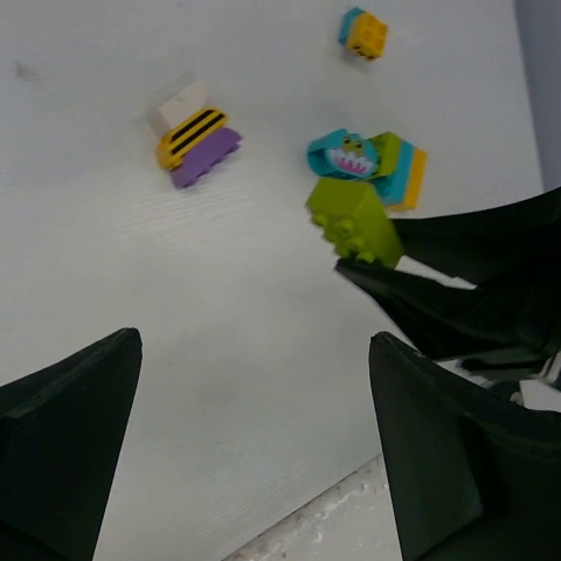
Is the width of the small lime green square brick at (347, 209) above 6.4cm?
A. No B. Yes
A
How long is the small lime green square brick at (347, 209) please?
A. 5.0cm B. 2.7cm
A
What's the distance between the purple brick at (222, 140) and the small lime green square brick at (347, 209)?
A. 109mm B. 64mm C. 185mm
C
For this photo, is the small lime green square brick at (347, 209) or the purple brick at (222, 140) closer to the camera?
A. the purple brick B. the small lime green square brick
B
